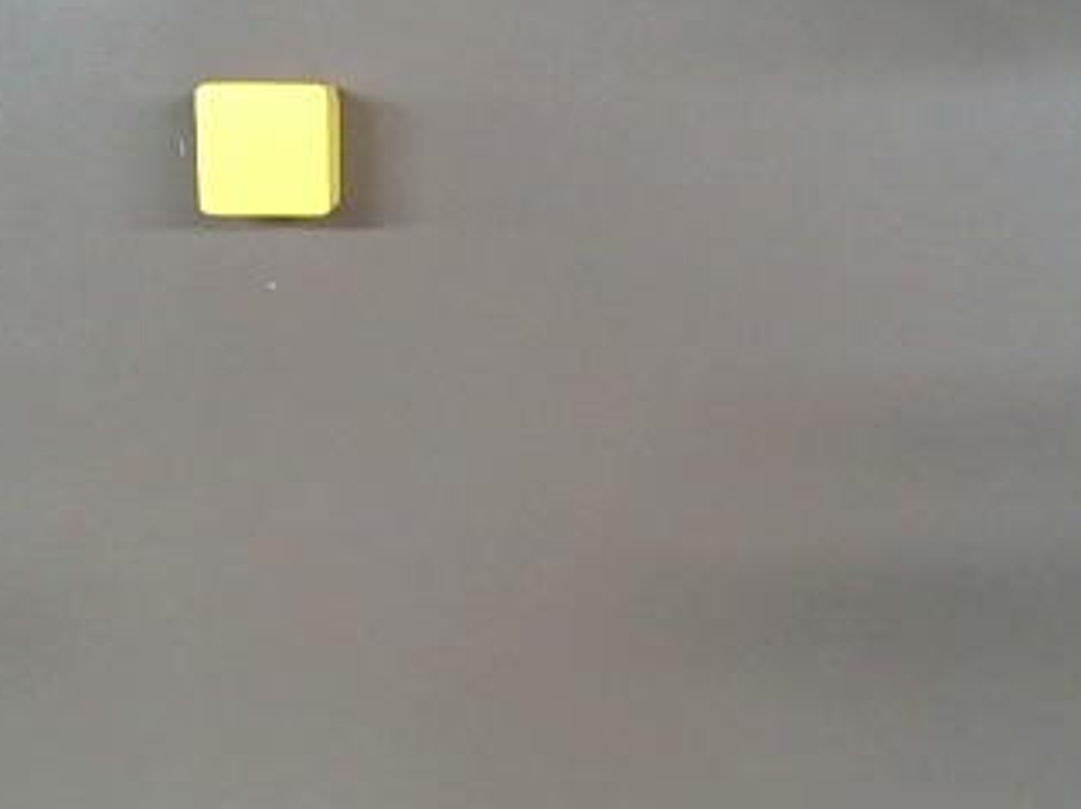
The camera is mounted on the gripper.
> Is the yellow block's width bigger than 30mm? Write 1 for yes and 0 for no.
1
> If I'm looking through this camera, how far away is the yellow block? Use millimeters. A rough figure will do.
About 498mm.
